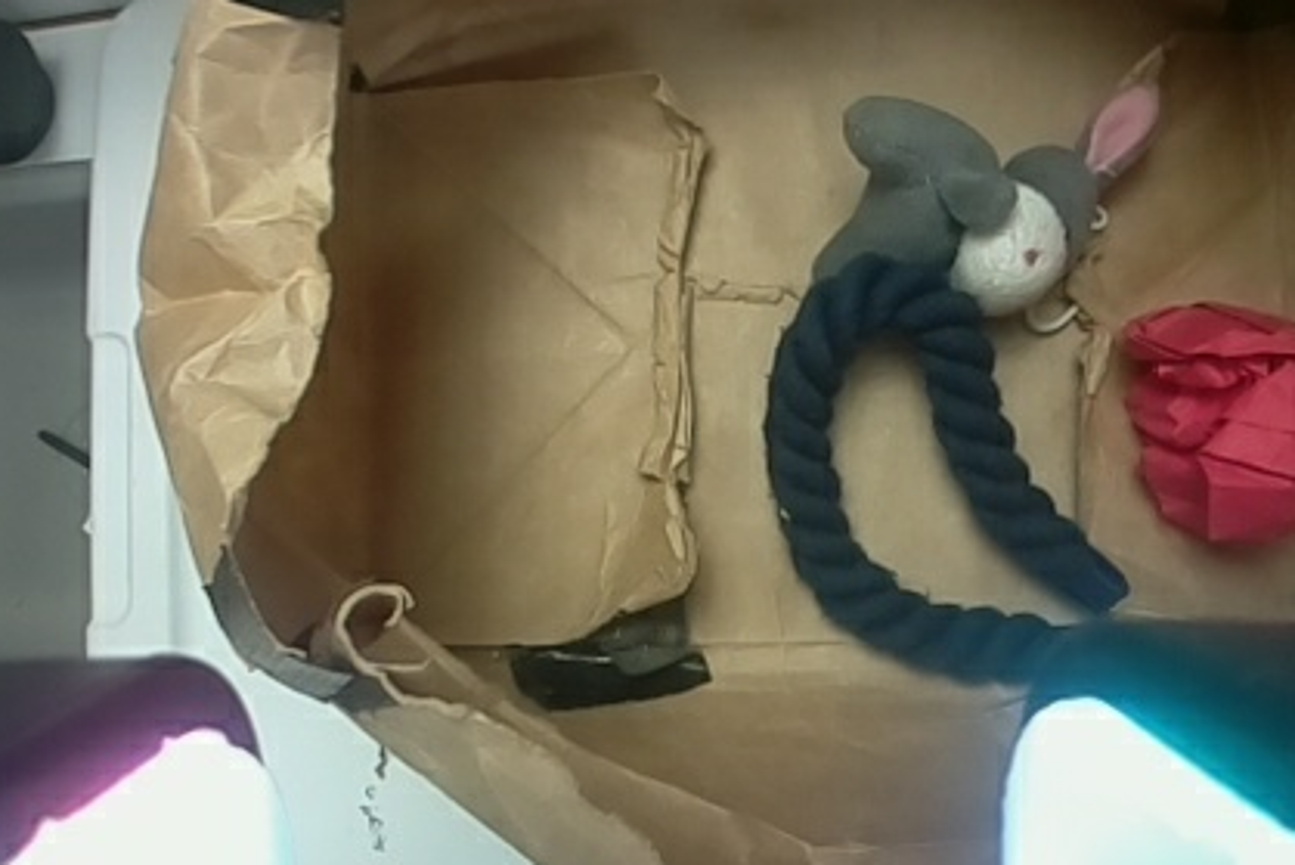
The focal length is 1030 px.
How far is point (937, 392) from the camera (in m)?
0.243
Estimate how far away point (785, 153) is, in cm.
27.5
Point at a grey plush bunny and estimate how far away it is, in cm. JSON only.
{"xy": [977, 196], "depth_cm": 22.4}
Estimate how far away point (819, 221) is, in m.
0.272
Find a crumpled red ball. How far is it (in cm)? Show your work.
Pixel: (1243, 426)
Edges: (1243, 311), (1243, 547)
Size in pixels = 547 - 311 = 236 px
True size ~ 5.1 cm
Depth = focal length * true size / size in pixels = 1030 * 5.1 / 236 = 22.3 cm
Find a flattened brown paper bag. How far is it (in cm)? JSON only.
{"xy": [497, 348], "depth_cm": 27.7}
